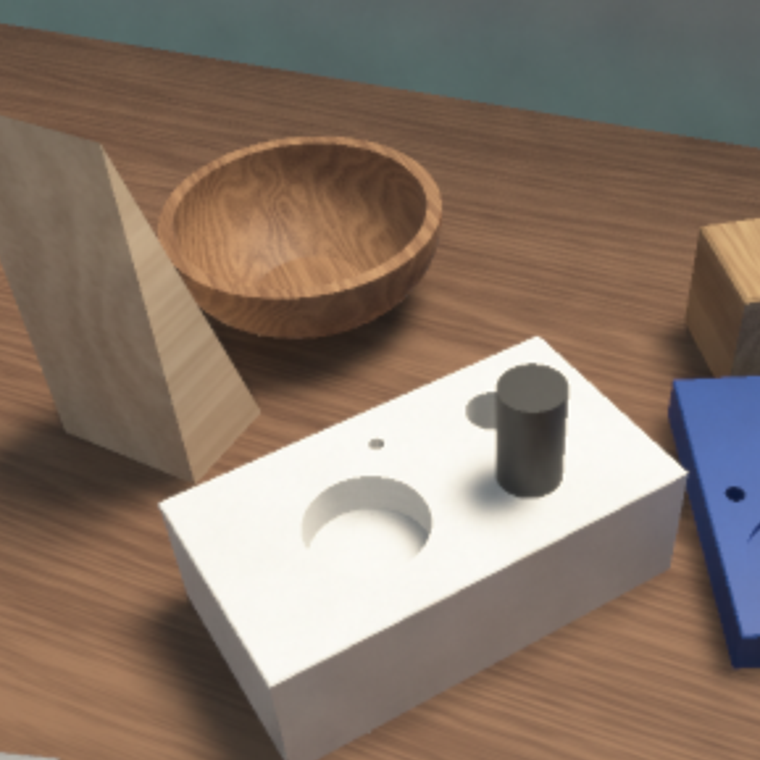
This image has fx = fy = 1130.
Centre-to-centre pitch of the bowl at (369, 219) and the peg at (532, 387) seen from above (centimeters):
14.7
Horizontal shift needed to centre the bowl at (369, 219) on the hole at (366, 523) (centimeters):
14.8
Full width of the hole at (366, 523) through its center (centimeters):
3.3
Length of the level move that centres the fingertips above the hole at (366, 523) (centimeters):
13.9
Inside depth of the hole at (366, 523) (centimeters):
1.3
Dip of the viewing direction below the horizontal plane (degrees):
42
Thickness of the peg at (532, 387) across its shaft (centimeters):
1.7
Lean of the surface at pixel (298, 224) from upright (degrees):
52
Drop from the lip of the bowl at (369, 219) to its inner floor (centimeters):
3.3
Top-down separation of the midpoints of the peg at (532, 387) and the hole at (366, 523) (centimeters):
4.5
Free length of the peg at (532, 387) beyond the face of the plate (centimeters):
3.0
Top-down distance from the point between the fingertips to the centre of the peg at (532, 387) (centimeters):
15.2
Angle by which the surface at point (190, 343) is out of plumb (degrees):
0
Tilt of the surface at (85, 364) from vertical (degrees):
0
